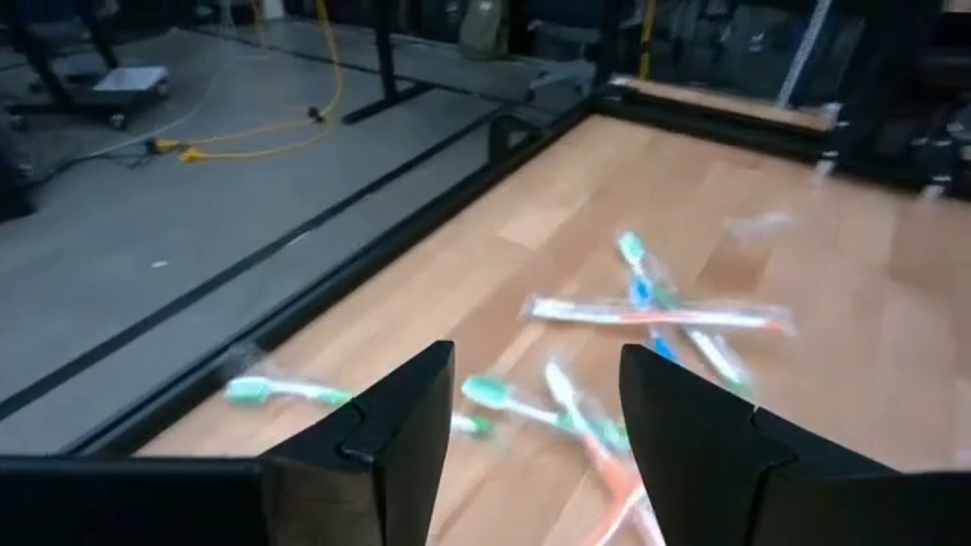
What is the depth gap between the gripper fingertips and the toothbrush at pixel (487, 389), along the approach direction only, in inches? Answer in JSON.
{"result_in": 8.0}
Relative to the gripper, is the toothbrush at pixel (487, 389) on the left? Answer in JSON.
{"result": true}
